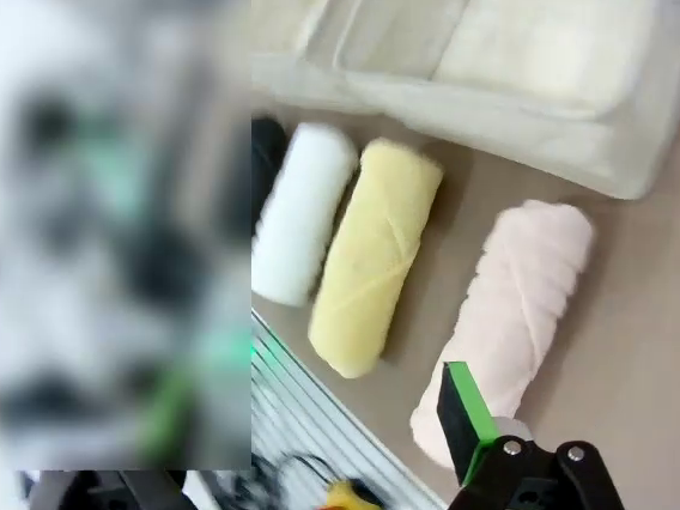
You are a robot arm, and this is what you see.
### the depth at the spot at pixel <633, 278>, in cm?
27.7

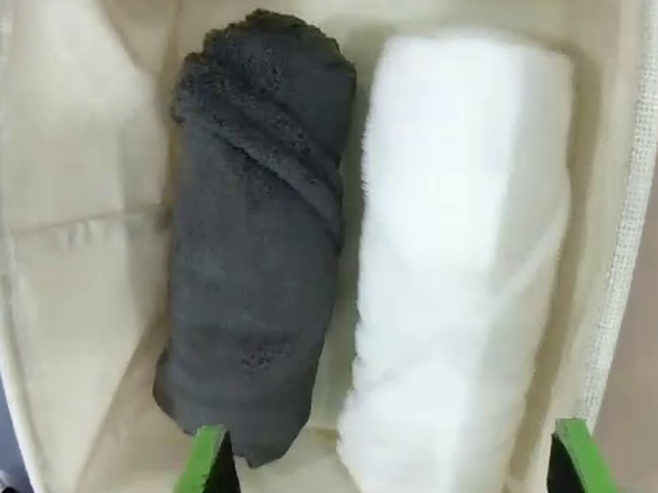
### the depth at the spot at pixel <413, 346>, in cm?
20.5

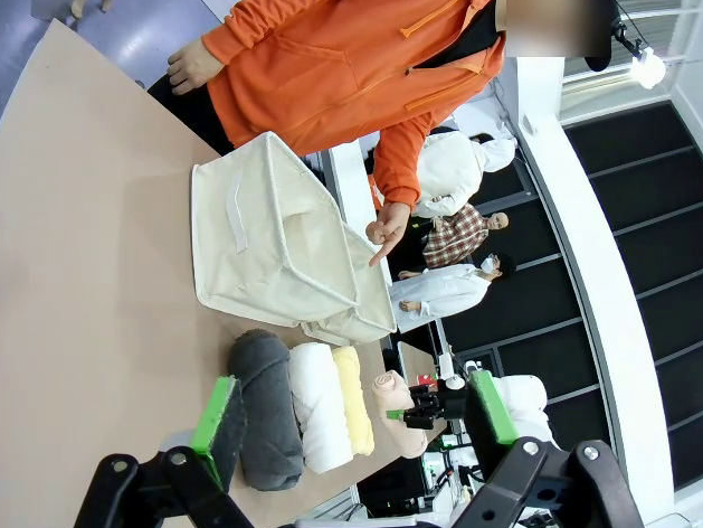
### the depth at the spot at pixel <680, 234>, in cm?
334.1

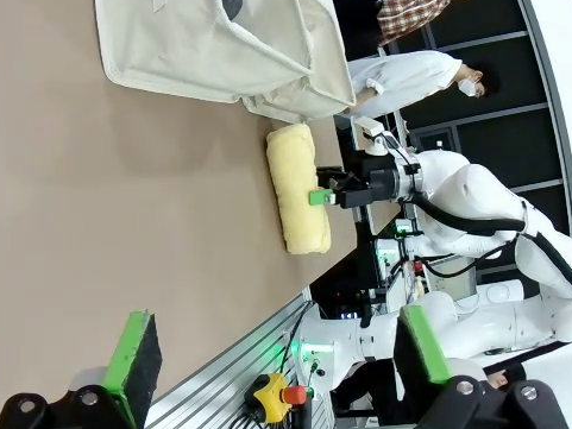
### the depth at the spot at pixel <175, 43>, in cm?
35.9

